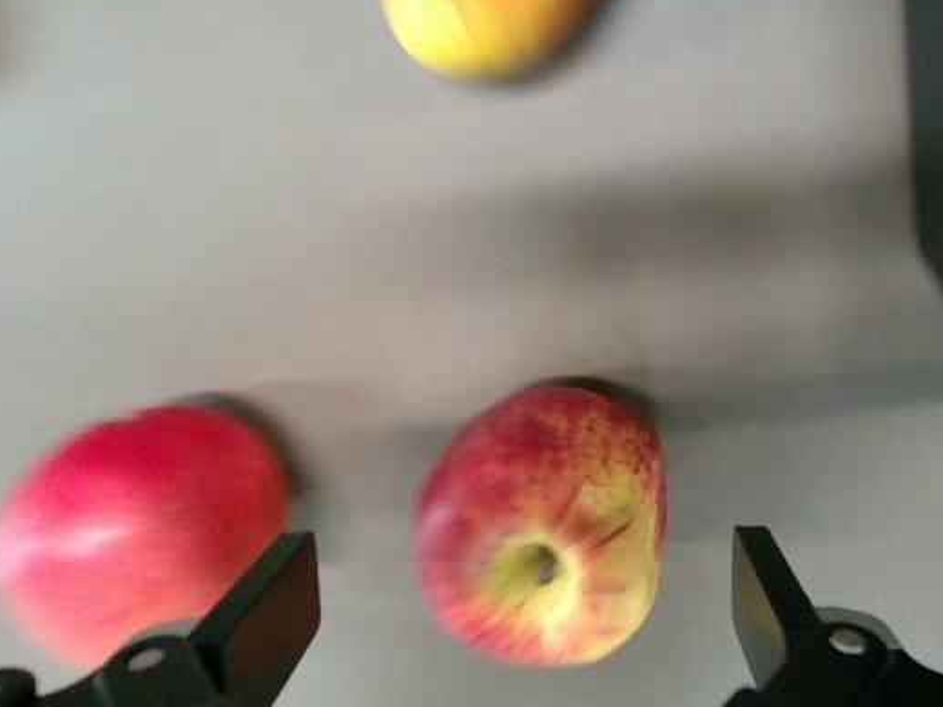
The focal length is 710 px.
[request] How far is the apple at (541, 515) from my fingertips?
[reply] 12mm
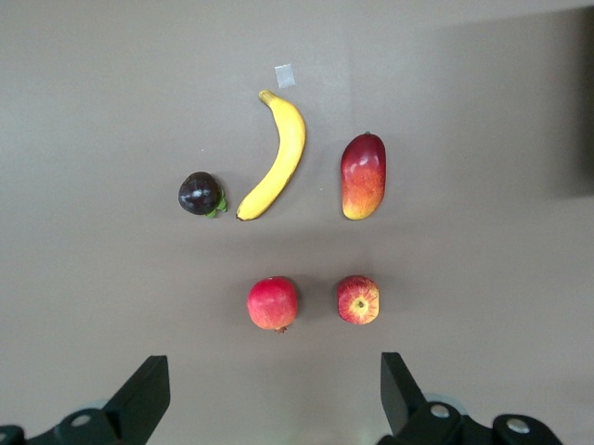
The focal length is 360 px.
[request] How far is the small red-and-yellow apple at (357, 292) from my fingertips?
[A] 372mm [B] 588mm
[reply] [A] 372mm
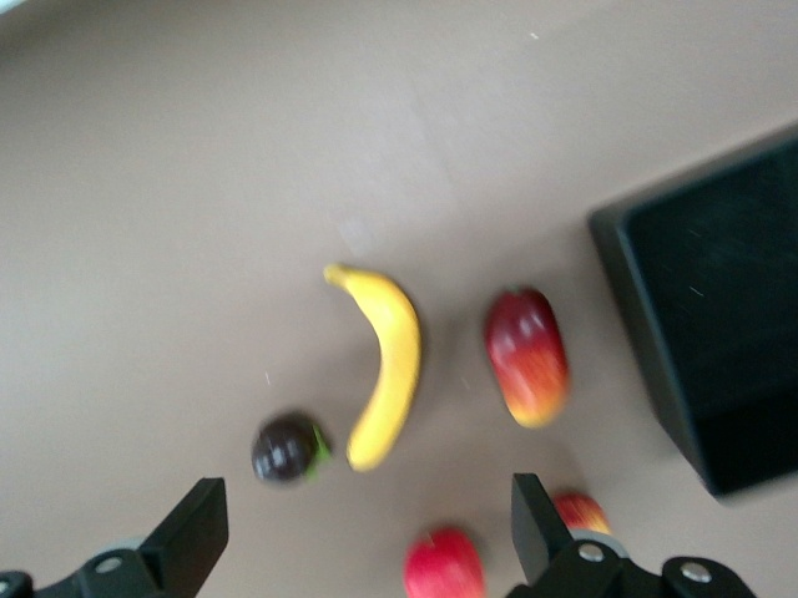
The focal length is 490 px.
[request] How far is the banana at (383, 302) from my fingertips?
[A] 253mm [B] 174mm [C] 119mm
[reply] [A] 253mm
